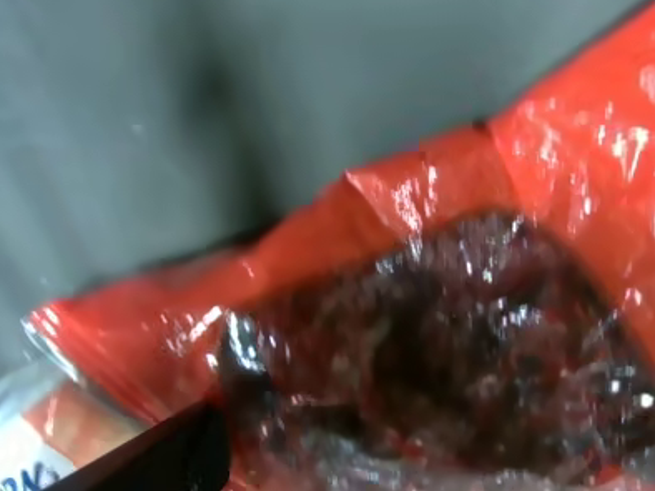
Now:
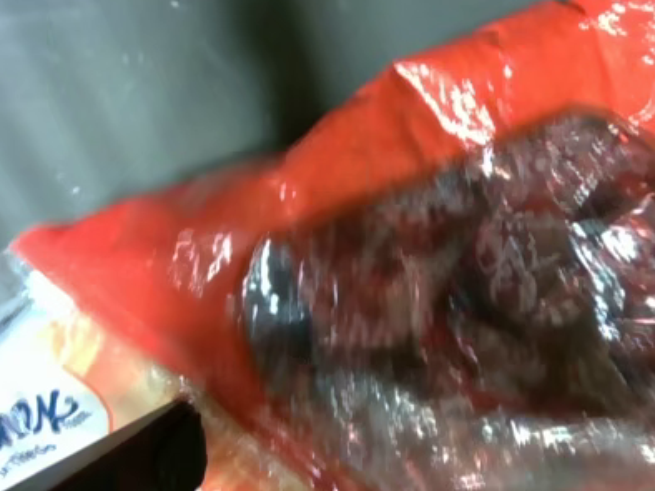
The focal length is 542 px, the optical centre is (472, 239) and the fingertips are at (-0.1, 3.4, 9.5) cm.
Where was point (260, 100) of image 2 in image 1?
[215, 202]
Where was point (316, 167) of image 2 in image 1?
[278, 252]
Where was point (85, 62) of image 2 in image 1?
[56, 178]
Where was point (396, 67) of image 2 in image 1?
[346, 176]
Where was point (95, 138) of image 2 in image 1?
[65, 240]
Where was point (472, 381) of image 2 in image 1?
[406, 440]
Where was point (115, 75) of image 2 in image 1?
[83, 187]
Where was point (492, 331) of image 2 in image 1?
[422, 395]
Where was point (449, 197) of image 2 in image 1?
[386, 277]
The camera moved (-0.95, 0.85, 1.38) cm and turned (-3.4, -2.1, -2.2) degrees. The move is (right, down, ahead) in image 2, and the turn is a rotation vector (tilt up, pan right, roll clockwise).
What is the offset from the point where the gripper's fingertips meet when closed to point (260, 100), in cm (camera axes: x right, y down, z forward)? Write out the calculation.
Same point in image 1: (215, 202)
Lens distortion: small
With the camera's turn undone = (215, 202) rotated by (3.4, 2.1, 2.2) degrees = (240, 161)
Parallax in y = 161 - 100 = 61 px
Pixels from centre = 161 - 239 = -78 px
Depth = (focal length * move down - pixels from centre * move ahead) / parallax = (542 * 0.85 - (-78) * 1.38) / 61 = (460.7 - (-107.64)) / 61 = 568.34 / 61 = 9.3 cm
Right of the camera = (x - centre x) * depth / focal length = (260 - 472) * 9.3 / 542 = -3.6 cm
Down from the camera = (y - centre y) * depth / focal length = (100 - 239) * 9.3 / 542 = -2.4 cm
Offset = (right, down, depth) - fingertips = (-3.6, -2.4, 9.3) - (-0.1, 3.4, 9.5) = (-3.5, -5.8, -0.2) cm
Would closing now pinch that exact spot? no
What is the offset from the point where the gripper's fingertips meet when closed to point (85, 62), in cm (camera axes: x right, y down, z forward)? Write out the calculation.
Same point in image 1: (56, 178)
Lens distortion: small
With the camera's turn undone = (56, 178) rotated by (3.4, 2.1, 2.2) degrees = (86, 132)
Parallax in y = 132 - 62 = 70 px
Pixels from centre = 132 - 239 = -107 px
Depth = (focal length * move down - pixels from centre * move ahead) / parallax = (542 * 0.85 - (-107) * 1.38) / 70 = (460.7 - (-147.66)) / 70 = 608.36 / 70 = 8.7 cm
Right of the camera = (x - centre x) * depth / focal length = (85 - 472) * 8.7 / 542 = -6.2 cm
Down from the camera = (y - centre y) * depth / focal length = (62 - 239) * 8.7 / 542 = -2.8 cm
Offset = (right, down, depth) - fingertips = (-6.2, -2.8, 8.7) - (-0.1, 3.4, 9.5) = (-6.1, -6.2, -0.8) cm
Would closing now pinch that exact spot? no
